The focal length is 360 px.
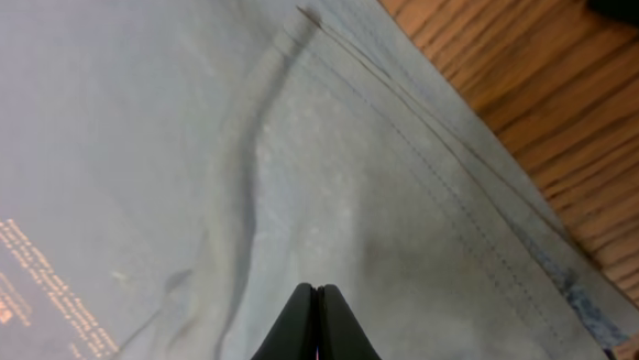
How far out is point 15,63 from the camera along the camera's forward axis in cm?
19.5

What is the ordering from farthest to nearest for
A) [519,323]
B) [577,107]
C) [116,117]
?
[116,117]
[519,323]
[577,107]

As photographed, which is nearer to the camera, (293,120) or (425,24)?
(425,24)

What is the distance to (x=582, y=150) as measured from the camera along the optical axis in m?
0.12

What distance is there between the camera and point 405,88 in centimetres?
13.5

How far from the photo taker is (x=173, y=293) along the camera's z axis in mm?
199

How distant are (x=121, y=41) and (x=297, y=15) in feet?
0.30

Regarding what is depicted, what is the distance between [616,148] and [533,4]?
0.06 m

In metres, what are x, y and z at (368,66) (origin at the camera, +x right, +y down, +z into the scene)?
(0.019, -0.044, 0.138)

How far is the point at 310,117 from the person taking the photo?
0.15m

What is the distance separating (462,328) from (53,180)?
0.23m

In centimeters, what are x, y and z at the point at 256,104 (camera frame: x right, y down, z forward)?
(-2.8, -3.3, 15.6)

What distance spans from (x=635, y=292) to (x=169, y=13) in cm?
21.6

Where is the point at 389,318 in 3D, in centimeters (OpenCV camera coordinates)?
(3.1, 6.2, 16.1)

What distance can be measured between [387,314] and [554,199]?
0.08 m

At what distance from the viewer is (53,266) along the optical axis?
0.23m

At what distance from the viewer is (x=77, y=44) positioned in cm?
17.9

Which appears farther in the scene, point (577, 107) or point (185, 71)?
point (185, 71)

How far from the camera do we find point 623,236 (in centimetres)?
12.5

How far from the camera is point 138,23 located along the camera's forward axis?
165mm

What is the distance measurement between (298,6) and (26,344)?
0.982 feet

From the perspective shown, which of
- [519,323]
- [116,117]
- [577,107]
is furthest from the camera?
[116,117]
